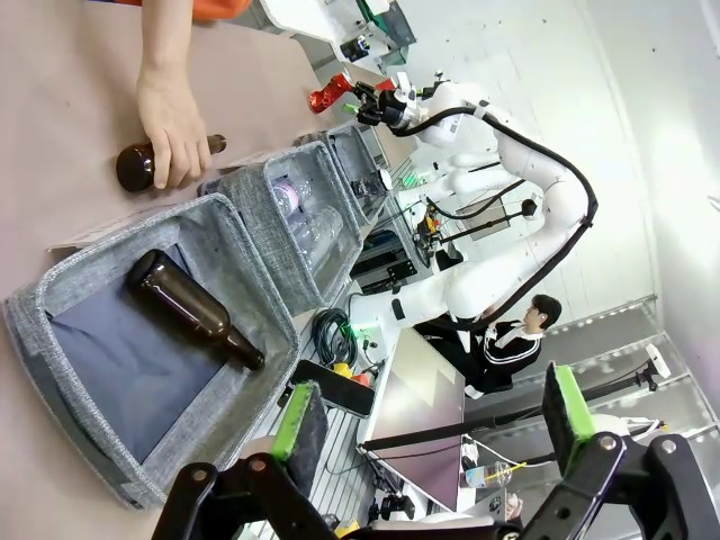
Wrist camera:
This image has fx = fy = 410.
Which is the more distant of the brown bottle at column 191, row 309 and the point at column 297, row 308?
The point at column 297, row 308
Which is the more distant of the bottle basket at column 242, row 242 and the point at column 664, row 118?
The point at column 664, row 118
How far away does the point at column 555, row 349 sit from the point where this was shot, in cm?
Around 368.2 centimetres
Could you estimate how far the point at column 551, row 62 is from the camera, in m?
Around 2.767 metres
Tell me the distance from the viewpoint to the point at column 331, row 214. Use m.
Around 0.781 metres
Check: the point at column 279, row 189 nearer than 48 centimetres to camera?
No
